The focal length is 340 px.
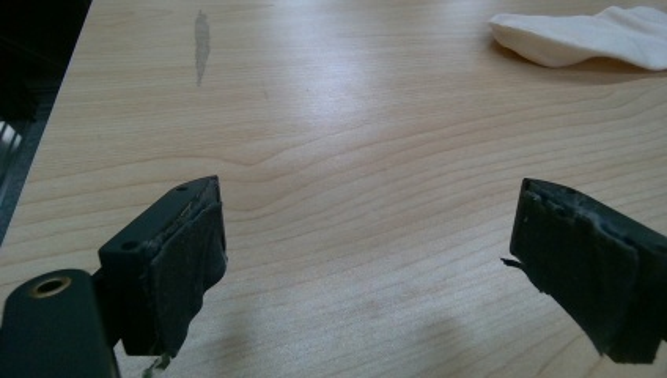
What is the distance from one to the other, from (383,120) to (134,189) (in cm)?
11.8

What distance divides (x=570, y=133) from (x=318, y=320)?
164 mm

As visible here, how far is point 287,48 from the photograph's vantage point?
21.4 centimetres

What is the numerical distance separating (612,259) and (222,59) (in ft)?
0.667

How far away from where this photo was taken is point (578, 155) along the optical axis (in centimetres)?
16.9

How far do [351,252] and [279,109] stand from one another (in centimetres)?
8.8

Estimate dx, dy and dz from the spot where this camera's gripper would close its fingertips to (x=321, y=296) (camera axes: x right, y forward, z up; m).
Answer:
(-0.014, 0.002, -0.029)

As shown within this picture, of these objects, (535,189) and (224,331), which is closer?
(535,189)

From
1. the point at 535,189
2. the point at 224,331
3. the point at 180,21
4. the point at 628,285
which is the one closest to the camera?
the point at 628,285

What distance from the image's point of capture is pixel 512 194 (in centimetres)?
15.0

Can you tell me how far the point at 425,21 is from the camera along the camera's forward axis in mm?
250

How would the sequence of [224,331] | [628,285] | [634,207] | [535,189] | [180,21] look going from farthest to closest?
[180,21] > [634,207] > [224,331] > [535,189] > [628,285]

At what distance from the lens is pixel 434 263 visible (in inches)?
4.95

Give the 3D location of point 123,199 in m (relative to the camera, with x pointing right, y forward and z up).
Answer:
(-0.083, 0.135, -0.004)

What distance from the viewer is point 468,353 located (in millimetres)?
107

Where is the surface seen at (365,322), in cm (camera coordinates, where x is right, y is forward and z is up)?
(1.0, 11.1, -4.3)

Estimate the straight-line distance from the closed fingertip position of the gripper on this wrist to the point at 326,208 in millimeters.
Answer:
28

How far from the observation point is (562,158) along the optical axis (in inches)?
6.56

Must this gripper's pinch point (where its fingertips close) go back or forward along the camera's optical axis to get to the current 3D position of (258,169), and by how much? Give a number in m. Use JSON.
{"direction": "forward", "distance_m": 0.036}

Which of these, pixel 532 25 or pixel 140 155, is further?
pixel 532 25

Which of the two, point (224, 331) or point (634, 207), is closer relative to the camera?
point (224, 331)

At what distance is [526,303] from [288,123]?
126mm

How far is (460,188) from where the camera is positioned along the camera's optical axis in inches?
5.90

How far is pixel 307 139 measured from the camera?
163 millimetres

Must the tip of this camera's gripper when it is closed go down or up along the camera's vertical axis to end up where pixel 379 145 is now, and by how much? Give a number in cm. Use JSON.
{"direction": "up", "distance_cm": 2.8}

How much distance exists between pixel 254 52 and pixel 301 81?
4.1 centimetres

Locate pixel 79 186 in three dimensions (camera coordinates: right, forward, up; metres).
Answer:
(-0.103, 0.137, 0.001)
